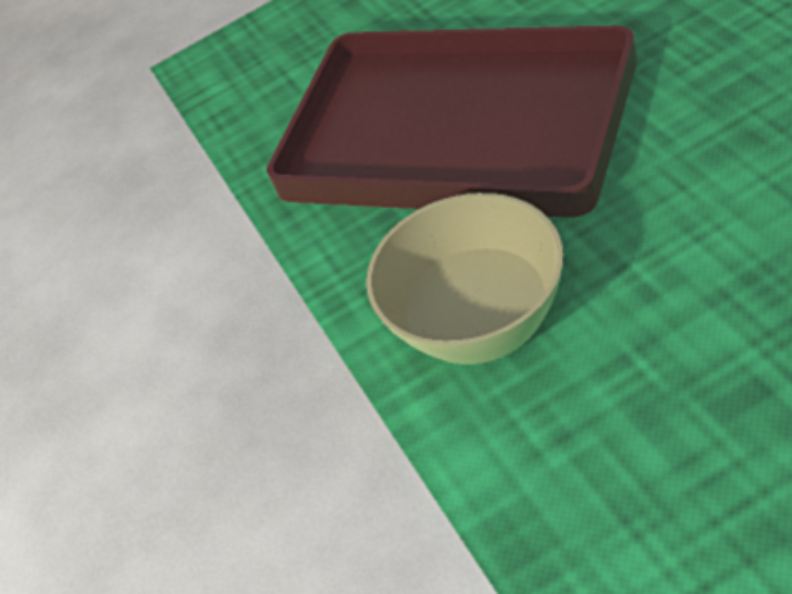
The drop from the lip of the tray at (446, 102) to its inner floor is 1.0 cm.
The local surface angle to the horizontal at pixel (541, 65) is 0 degrees.
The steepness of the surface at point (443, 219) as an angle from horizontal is 72 degrees.
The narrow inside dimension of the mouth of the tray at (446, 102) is 7.9 cm.
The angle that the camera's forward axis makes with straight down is 42 degrees.
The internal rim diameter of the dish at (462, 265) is 5.7 cm.
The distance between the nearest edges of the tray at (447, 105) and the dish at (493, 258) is 1.3 cm.
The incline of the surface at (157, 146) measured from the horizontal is 0 degrees.
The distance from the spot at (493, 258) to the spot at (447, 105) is 8.3 cm.
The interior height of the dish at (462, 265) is 1.8 cm.
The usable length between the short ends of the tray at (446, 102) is 11.6 cm.
